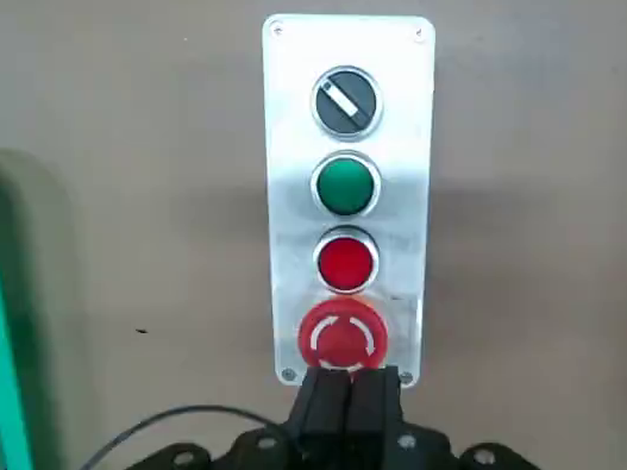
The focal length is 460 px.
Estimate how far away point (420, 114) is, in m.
0.192
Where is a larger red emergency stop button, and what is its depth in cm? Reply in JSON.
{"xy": [342, 334], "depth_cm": 19.5}
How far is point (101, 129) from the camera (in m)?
0.262
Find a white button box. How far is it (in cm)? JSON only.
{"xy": [348, 64], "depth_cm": 18.6}
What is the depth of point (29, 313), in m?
0.293
